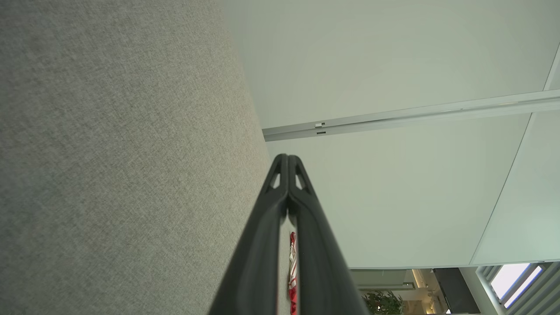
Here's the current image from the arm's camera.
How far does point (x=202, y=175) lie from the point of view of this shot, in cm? The camera is 22.7 centimetres from point (x=202, y=175).
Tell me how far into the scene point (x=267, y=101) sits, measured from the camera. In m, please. 0.751 metres or so.
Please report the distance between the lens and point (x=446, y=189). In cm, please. Around 82.0 centimetres.
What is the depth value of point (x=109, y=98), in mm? Roughly 140 millimetres.
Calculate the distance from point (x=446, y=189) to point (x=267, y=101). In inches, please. ~30.2 inches
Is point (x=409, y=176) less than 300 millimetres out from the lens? nope
